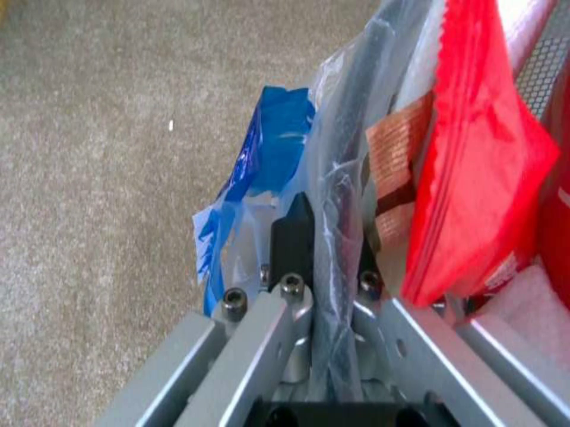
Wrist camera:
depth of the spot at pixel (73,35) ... 38.4 cm
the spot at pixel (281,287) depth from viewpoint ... 10.1 cm
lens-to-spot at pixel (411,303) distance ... 8.7 cm
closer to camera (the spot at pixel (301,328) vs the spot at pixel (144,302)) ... the spot at pixel (301,328)
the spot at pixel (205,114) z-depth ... 39.0 cm
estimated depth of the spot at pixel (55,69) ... 36.5 cm
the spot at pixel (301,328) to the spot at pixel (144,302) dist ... 26.7 cm
